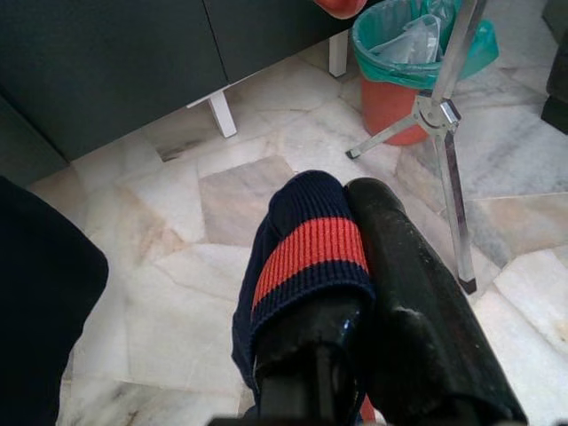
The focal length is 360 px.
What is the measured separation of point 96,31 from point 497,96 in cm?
92.0

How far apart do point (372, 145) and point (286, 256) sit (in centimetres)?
71.8

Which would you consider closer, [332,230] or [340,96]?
[332,230]

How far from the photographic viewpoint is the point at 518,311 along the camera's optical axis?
2.141ft

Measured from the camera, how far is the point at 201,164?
927mm

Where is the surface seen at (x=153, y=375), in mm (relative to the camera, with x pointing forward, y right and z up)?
(670, -247, -313)

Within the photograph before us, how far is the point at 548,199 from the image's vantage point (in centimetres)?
76.4

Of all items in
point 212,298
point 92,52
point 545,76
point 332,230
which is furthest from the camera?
point 545,76

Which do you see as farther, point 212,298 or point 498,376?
point 212,298

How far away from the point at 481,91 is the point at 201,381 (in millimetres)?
955

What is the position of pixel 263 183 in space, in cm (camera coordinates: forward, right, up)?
(87.3, -5.6, 6.1)

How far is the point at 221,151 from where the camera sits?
0.942 meters

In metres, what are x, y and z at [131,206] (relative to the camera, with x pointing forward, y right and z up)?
(0.884, -0.380, 0.005)

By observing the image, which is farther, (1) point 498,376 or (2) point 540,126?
(2) point 540,126

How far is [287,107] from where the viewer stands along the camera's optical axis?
996mm

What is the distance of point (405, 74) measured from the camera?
65.8 centimetres

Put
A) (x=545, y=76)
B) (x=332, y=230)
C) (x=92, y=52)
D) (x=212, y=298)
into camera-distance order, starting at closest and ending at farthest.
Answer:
(x=332, y=230) < (x=92, y=52) < (x=212, y=298) < (x=545, y=76)

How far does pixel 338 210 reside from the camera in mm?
68

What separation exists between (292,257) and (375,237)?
0.051 ft

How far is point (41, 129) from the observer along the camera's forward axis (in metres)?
0.616

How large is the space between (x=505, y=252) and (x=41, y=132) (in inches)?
35.08

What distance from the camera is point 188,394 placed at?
64.5cm

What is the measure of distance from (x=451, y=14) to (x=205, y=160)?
0.643 metres
